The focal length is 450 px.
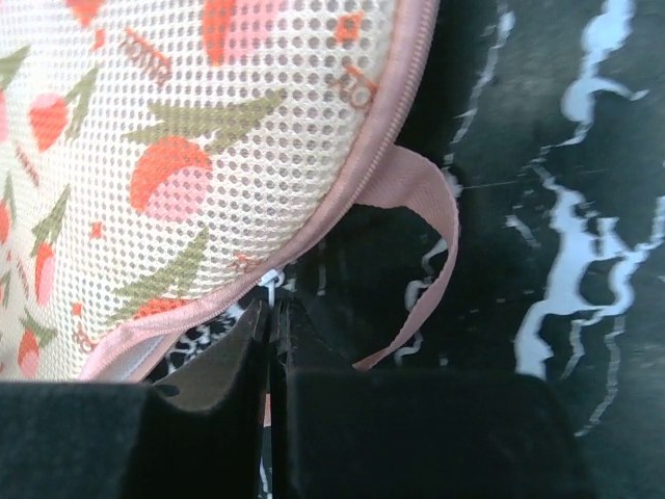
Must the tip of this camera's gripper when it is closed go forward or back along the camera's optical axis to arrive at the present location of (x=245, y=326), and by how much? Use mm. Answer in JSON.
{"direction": "back", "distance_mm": 37}

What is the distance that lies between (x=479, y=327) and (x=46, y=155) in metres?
0.158

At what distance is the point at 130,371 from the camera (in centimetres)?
15.7

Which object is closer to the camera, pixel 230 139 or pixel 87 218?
pixel 230 139

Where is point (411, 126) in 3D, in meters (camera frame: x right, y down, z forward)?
(0.024, -0.037, 0.138)

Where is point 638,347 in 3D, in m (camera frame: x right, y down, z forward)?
(0.081, 0.026, 0.124)

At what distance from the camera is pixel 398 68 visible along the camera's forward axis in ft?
0.361

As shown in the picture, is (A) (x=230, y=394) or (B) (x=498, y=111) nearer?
(A) (x=230, y=394)

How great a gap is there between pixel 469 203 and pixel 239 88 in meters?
0.073

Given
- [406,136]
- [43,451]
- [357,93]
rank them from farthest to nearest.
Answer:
[406,136]
[357,93]
[43,451]

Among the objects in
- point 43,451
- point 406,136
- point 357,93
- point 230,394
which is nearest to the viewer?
point 43,451

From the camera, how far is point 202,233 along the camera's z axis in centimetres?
12.7

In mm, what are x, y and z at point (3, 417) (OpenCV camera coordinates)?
(-23, 12, 30)

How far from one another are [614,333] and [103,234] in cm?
15.3

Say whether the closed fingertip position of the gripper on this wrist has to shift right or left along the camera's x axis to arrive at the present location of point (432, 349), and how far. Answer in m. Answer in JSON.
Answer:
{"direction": "right", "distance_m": 0.053}

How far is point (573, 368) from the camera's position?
5.22 inches

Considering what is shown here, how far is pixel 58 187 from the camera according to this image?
0.149m

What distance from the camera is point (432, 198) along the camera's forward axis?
0.456ft

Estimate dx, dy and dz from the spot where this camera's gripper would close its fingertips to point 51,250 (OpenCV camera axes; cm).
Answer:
(-8.3, -1.9, 0.9)

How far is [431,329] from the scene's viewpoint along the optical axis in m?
0.150

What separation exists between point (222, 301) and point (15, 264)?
0.112 metres

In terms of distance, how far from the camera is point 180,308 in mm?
137

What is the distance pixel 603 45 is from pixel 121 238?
14.1 cm

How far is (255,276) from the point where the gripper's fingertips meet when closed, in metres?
0.018

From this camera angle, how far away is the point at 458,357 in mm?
147

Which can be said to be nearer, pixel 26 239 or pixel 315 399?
pixel 315 399

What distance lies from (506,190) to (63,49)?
14.4 centimetres
